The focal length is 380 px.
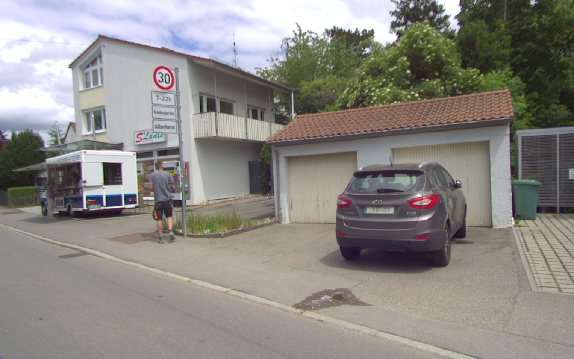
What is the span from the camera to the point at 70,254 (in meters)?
9.10

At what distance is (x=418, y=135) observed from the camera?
376 inches

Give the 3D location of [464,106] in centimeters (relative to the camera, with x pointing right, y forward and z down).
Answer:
(482, 1002, -193)

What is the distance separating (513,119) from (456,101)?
2457mm

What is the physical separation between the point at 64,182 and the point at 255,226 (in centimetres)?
1265

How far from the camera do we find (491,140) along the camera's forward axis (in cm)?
891

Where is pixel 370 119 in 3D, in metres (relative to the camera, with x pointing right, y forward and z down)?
(2.44, 10.93, -1.71)

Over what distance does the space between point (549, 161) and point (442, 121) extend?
4533mm

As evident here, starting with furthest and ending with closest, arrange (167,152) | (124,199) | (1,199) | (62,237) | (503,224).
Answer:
1. (1,199)
2. (167,152)
3. (124,199)
4. (62,237)
5. (503,224)

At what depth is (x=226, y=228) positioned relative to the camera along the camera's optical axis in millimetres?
10048

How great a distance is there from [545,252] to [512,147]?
3.16 meters

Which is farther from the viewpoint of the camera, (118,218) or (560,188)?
(118,218)

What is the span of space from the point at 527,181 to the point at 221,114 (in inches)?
568

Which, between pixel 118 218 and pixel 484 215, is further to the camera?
pixel 118 218

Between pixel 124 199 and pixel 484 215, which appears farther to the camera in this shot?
pixel 124 199

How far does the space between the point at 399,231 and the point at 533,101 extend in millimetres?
12767

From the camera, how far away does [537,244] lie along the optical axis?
22.1 feet

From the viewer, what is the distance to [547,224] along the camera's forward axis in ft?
29.8

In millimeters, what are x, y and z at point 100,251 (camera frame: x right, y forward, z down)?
(-4294, 8848, 1618)

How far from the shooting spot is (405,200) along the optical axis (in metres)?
5.51

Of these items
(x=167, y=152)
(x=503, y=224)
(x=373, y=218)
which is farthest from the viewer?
(x=167, y=152)

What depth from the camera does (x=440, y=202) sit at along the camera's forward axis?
5578mm

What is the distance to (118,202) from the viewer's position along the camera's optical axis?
1661cm
